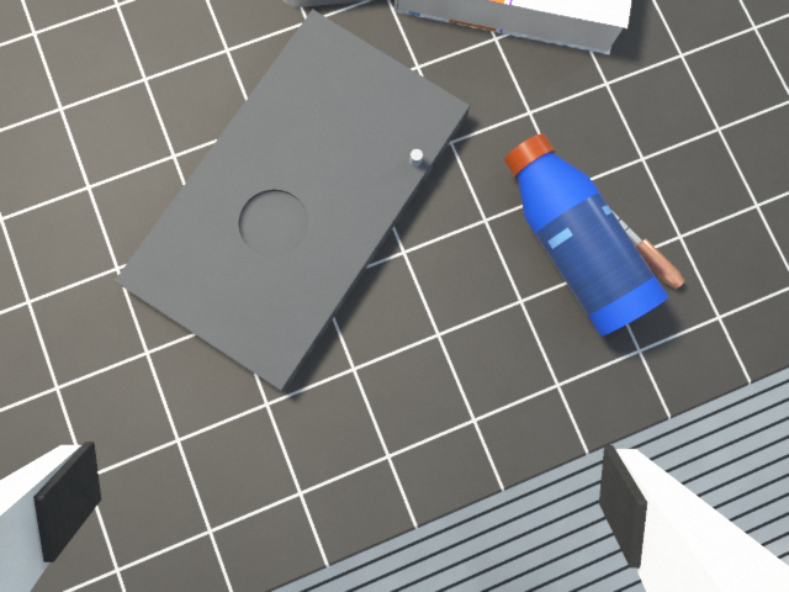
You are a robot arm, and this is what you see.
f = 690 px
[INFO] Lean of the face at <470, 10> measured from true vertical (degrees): 0°
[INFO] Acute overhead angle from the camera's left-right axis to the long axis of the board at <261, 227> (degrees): 57°
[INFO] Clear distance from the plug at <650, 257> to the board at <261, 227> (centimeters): 11.2 centimeters
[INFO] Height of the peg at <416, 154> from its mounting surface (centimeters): 1.1 centimeters
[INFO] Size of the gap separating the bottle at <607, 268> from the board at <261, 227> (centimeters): 3.8 centimeters
